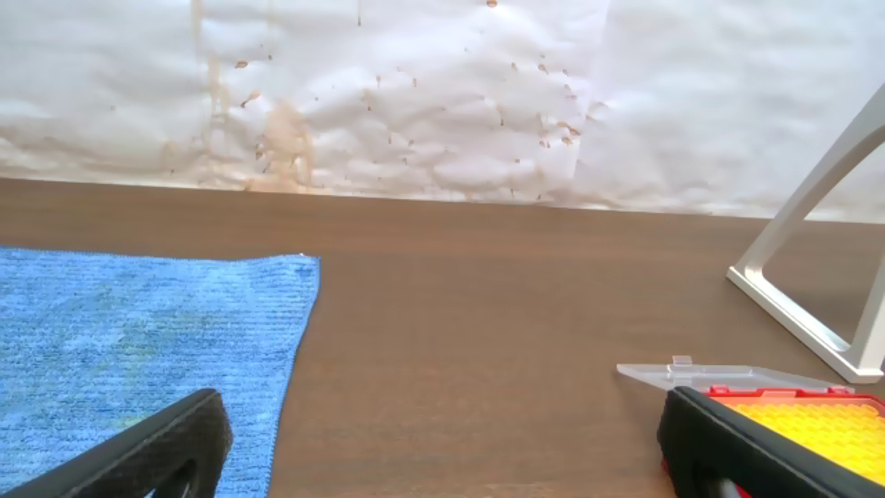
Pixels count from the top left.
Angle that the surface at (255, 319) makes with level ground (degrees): 1°
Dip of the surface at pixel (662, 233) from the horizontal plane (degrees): 0°
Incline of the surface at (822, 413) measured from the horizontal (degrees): 9°
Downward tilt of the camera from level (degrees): 29°
